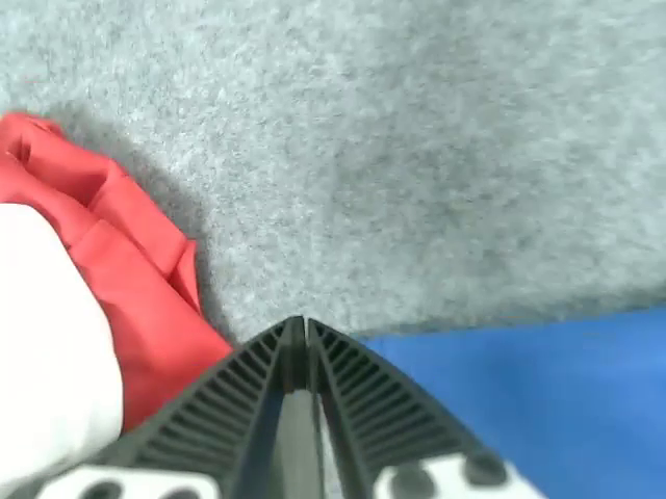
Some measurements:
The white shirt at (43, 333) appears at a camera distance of 16.4 cm.
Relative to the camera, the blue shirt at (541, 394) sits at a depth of 19.0 cm.
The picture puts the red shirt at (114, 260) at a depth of 18.0 cm.
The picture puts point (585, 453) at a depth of 18.8 cm.
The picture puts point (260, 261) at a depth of 20.3 cm.
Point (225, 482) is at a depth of 7.5 cm.
